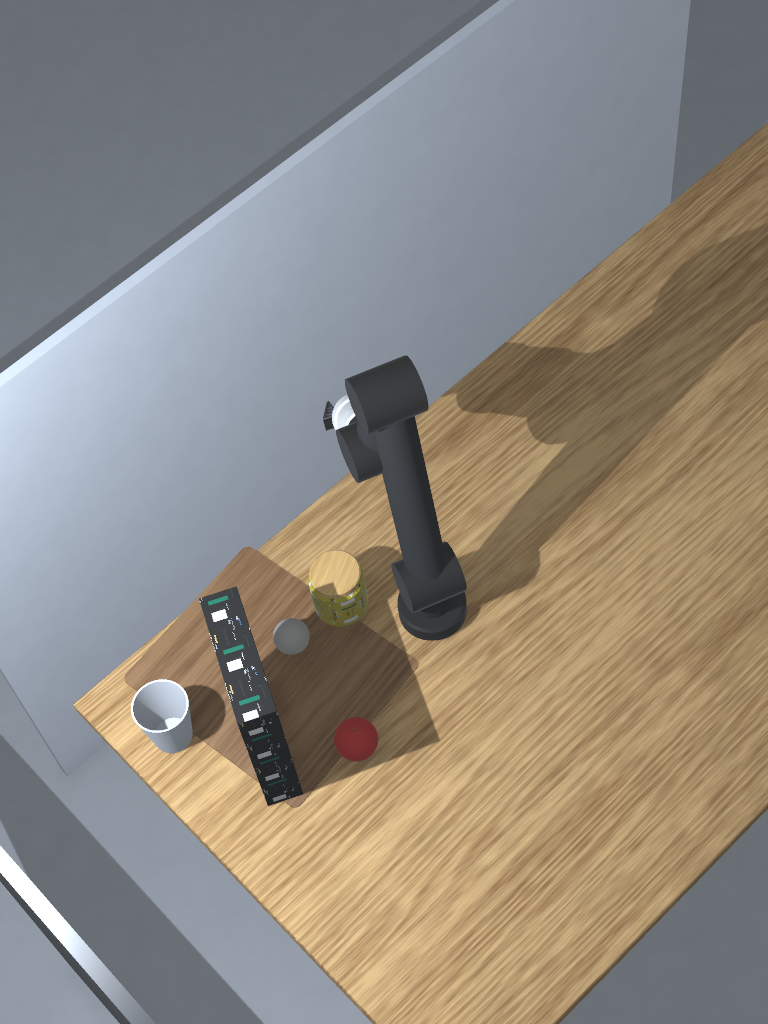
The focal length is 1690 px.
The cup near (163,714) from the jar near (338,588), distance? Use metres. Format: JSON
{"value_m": 0.33}
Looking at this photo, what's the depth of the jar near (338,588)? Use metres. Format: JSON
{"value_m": 2.57}
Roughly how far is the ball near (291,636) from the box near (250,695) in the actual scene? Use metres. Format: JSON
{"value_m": 0.33}
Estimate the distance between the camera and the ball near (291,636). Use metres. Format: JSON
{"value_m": 2.59}
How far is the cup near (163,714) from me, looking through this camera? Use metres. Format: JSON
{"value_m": 2.58}
